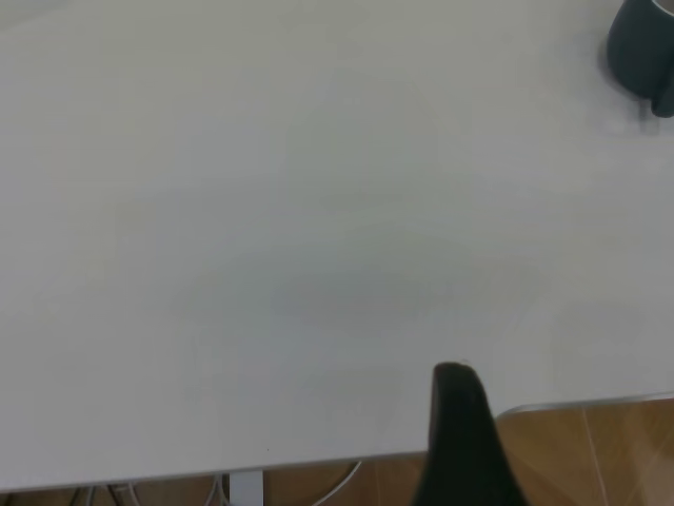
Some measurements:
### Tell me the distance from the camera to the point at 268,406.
approx. 443 mm

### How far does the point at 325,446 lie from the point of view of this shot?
approx. 430 mm

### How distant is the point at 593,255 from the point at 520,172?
approx. 88 mm

